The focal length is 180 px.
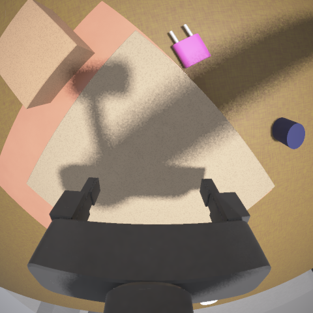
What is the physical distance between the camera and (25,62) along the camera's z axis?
0.14 m

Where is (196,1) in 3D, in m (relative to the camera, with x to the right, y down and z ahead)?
(0.050, -0.188, 0.160)

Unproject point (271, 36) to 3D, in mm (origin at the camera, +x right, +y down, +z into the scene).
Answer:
(156, -159, 171)

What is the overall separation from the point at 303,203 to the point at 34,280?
2.647 ft

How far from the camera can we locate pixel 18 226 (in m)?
0.31

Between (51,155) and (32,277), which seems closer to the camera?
(51,155)

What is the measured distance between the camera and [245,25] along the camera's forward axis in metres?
0.17

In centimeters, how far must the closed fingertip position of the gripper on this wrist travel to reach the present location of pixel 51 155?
12.8

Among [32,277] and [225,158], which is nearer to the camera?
[225,158]

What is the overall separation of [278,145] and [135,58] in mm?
231

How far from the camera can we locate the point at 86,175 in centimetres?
20.7

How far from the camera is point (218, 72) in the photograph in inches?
7.70

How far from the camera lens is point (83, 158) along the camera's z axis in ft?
0.65

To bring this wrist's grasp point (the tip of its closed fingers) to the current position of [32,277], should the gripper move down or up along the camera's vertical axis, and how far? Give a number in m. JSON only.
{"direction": "down", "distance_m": 0.379}

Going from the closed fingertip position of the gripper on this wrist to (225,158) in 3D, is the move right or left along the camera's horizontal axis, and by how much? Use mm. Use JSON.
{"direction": "right", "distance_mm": 85}

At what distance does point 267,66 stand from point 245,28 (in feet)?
0.19

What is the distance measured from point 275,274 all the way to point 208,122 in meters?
0.53

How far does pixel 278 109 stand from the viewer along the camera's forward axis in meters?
0.21

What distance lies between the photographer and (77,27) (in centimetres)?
17.2

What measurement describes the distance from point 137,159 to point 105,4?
0.20 meters

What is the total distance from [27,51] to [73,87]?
78 millimetres

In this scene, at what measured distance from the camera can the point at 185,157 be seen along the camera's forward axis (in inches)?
7.75

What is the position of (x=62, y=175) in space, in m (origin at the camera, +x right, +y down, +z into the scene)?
(-0.119, 0.024, 0.208)
